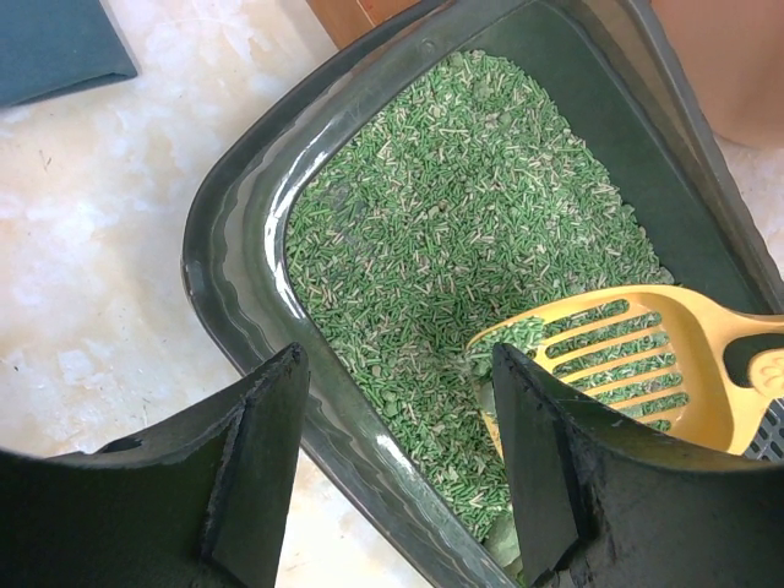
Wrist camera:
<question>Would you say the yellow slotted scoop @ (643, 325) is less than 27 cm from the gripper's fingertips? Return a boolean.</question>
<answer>true</answer>
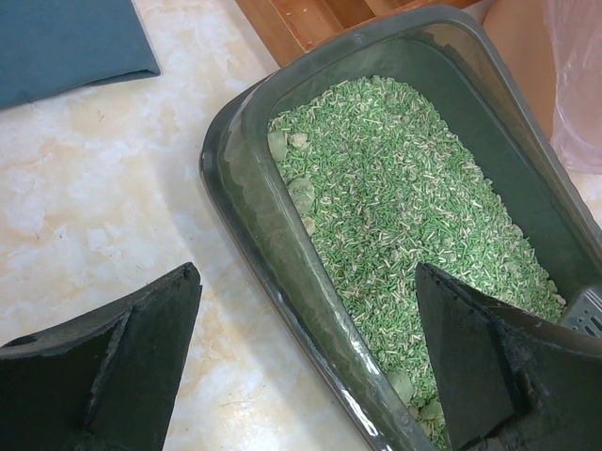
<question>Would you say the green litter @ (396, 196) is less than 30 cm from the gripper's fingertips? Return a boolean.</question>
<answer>true</answer>
